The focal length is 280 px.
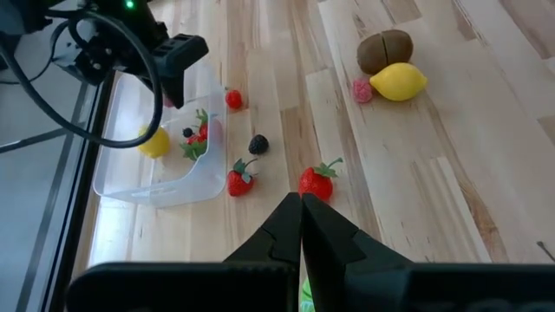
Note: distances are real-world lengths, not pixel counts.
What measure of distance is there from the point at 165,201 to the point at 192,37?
7.97 inches

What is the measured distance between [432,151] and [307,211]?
0.26 m

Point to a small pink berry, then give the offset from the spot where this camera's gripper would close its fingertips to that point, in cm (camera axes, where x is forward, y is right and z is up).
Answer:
(362, 89), offset (23.0, 9.0, 10.3)

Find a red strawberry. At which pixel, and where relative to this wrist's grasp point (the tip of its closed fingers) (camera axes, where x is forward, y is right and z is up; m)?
(240, 180), offset (0.225, -0.057, -0.007)

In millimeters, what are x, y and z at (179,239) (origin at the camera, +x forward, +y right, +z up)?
(343, -122, -99)

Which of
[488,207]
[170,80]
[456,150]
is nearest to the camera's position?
[488,207]

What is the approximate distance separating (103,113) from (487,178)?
0.56 meters

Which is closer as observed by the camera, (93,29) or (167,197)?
(93,29)

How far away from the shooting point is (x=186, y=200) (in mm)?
357

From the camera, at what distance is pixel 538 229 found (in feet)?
0.80

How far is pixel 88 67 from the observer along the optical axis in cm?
28.1

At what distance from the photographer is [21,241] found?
64.04 inches

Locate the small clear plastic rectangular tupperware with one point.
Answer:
(165, 169)

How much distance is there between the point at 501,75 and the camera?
31.0cm

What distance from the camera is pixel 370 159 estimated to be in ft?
1.03

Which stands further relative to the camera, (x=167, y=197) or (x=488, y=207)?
(x=167, y=197)

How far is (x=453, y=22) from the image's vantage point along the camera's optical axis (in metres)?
0.36

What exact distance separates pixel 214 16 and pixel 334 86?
294mm

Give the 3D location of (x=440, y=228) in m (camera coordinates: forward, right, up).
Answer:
(0.266, 0.153, -0.066)

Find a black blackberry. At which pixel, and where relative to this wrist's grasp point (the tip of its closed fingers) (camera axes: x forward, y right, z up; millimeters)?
(258, 144), offset (240, -36, 37)

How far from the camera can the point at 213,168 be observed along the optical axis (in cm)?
34.7
